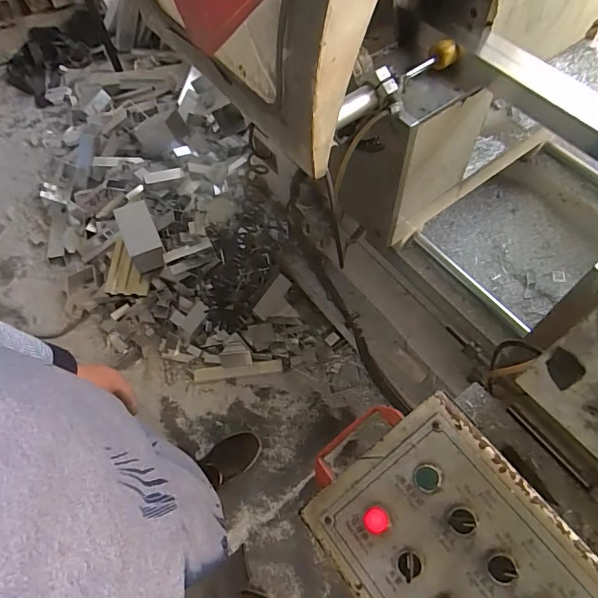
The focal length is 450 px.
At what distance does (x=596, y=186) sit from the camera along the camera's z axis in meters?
1.039

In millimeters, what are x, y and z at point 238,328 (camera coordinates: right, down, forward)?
(-183, 88, 1363)

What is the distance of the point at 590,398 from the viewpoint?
1.284 ft

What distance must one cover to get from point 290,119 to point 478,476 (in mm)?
481

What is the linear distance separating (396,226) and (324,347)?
542 mm

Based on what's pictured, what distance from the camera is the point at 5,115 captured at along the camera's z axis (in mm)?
1866

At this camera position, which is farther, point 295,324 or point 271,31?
point 295,324

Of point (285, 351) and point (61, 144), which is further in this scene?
point (61, 144)

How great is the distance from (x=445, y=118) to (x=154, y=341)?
1.045m

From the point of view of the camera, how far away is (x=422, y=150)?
74.0 centimetres

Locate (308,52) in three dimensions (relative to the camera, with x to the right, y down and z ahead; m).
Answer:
(0.010, -0.261, 0.477)

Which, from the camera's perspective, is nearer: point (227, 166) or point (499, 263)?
point (499, 263)

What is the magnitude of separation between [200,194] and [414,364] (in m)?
0.824

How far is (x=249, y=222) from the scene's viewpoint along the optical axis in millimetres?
1371

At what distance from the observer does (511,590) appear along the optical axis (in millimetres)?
466

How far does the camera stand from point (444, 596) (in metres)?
0.483

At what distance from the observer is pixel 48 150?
1.769 m

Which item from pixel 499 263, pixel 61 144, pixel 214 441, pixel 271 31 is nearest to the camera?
pixel 271 31

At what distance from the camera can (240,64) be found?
2.021 feet

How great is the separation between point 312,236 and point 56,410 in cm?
93.7

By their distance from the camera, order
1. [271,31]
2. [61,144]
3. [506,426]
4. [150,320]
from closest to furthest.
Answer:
1. [271,31]
2. [506,426]
3. [150,320]
4. [61,144]

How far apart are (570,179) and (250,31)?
2.848 ft

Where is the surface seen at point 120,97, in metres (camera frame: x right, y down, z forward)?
(-0.685, -0.773, 1.737)
